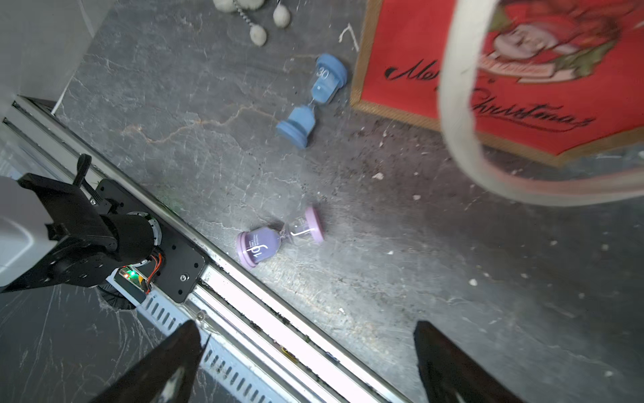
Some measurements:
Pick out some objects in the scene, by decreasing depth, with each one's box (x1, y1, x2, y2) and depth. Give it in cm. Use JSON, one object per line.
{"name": "white pom-pom", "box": [250, 24, 267, 47], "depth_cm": 30.1}
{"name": "white pom-pom", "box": [273, 4, 290, 28], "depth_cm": 29.8}
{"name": "metal linear rail", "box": [7, 97, 411, 403], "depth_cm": 29.6}

